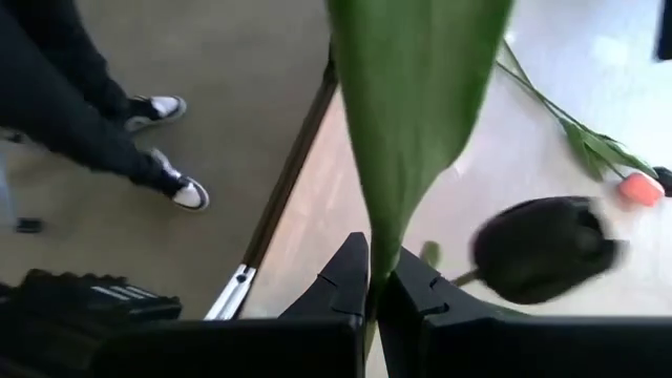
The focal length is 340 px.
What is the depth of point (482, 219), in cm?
44.4
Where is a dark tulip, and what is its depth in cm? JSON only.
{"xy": [542, 247], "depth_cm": 10.9}
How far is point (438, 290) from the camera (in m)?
0.068
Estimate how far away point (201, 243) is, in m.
1.207
